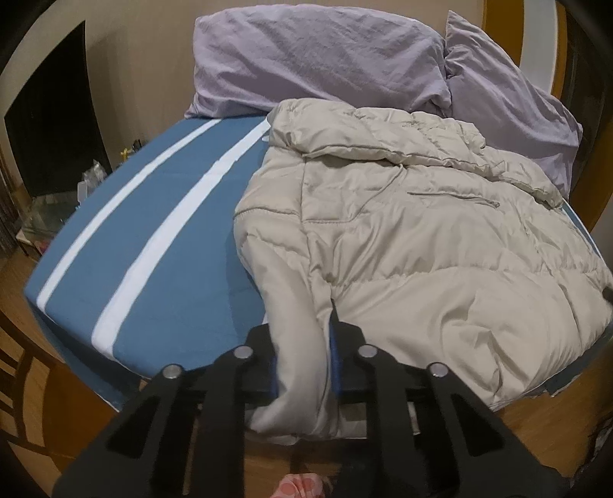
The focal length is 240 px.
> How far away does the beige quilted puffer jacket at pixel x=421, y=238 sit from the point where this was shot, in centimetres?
Approximately 14.8 centimetres.
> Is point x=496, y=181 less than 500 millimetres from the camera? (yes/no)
Yes.
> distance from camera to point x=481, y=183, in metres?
Approximately 0.215 metres.
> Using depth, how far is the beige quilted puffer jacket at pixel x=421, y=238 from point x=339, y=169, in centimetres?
Approximately 12.1 centimetres.
